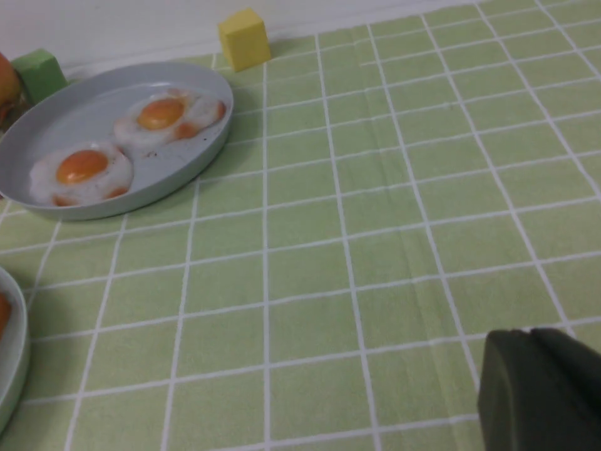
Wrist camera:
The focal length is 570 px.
1. What is the distance between the camera and the point at <226, 284>? No need to be exact.
32 cm.
2. Depth of the point at <188, 139> from the viewer? No need to be exact.
43 cm.
3. What is the range offset of the point at <124, 218> behind the point at <482, 235>? No need to be exact.
7 cm.
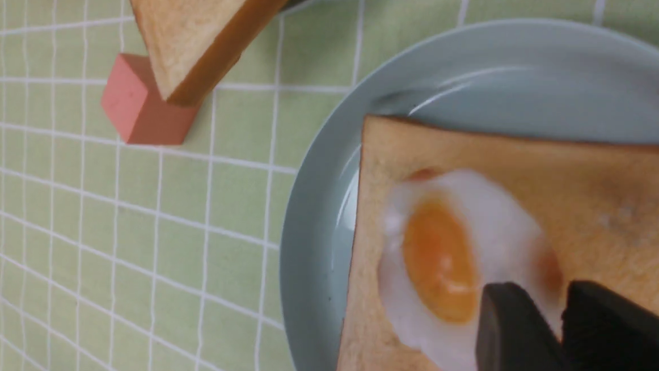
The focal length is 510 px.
4. What is the distance between the camera and the point at <187, 97>? No need to be exact.
23 cm.
5. Depth of the point at <521, 35> from the viewer? No need to be exact.
17 cm.
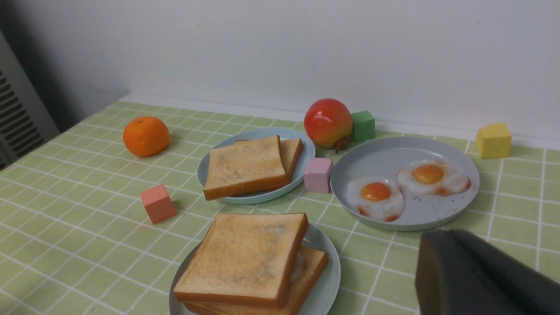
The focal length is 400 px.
6. What is the distance between the camera and the point at <315, 289>? No need to be exact.
42 cm.
7. Depth of the point at <119, 275> from the viewer? No need to be exact.
49 cm.
